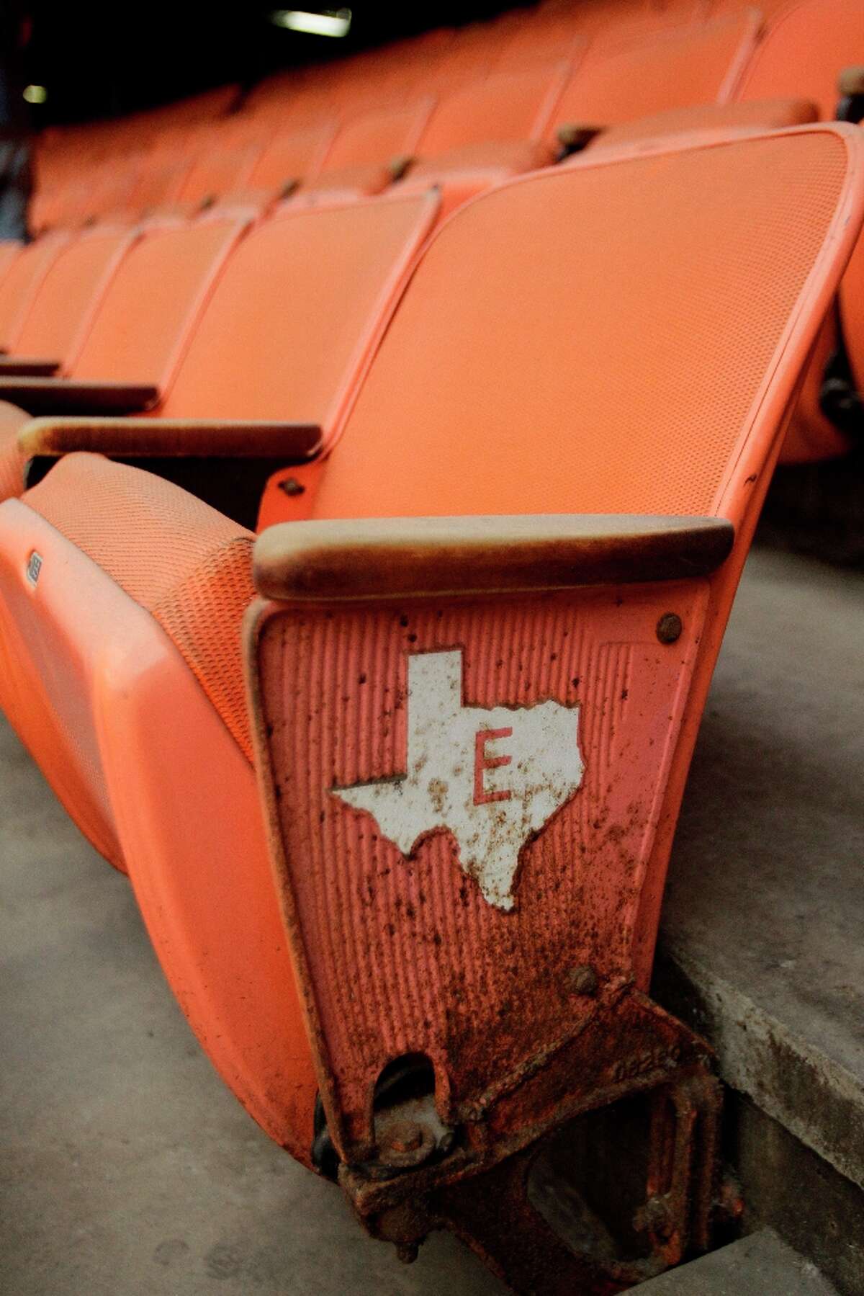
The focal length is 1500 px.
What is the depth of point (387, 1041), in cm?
100.1
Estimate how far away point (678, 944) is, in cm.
116.7
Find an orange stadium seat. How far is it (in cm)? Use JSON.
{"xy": [658, 71], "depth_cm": 311.0}
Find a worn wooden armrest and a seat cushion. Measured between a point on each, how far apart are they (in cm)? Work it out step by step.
Worn wooden armrest: pixel (483, 552), depth ≈ 90.4 cm
Seat cushion: pixel (163, 562), depth ≈ 99.2 cm
Difference across the image ≈ 20.8 cm
Depth difference = 99.2 − 90.4 = 8.8 cm
Straight-line distance = √(difference across the image² + depth difference²) = √(20.8² + 8.8²) = 22.6 cm
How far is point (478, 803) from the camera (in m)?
0.99
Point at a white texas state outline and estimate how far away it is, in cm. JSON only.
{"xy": [473, 773], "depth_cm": 98.2}
